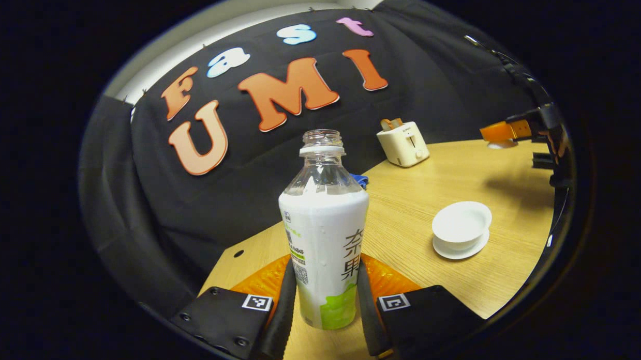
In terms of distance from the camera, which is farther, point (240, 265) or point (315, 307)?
point (240, 265)

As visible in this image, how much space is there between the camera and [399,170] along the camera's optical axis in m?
0.65

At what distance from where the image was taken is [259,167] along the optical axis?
0.66 m

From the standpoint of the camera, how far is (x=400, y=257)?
224mm

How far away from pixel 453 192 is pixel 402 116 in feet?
2.02

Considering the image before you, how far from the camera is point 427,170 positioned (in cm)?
50.3

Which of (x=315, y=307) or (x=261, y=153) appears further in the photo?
(x=261, y=153)

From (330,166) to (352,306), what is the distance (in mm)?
138

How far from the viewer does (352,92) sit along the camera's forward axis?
0.66 metres

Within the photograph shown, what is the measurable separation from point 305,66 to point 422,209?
0.78m

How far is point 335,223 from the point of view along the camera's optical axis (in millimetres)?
87

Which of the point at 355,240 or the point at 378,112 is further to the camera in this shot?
the point at 378,112

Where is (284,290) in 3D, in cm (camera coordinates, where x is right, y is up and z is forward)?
(-2.3, -7.7, 7.9)

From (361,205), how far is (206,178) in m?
0.76

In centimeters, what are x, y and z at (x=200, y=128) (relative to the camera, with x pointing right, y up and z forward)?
(-54.4, 26.7, 57.3)

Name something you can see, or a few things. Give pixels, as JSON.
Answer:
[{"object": "white teacup", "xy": [461, 224]}, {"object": "capless water bottle", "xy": [324, 237]}]

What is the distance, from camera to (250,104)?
0.59m

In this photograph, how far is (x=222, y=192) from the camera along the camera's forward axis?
0.65m
